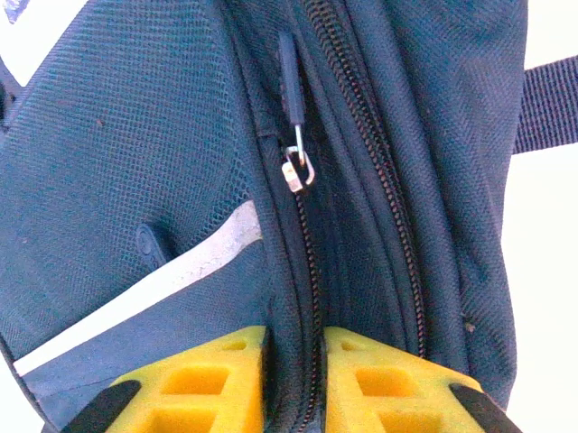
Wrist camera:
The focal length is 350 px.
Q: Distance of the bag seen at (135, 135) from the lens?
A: approx. 0.112 meters
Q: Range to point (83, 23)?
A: approx. 0.108 meters
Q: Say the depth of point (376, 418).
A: approx. 0.055 meters
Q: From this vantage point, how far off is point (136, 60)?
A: approx. 0.104 meters
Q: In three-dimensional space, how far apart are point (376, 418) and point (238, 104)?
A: approx. 0.071 meters
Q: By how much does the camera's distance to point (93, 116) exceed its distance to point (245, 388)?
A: approx. 0.056 meters
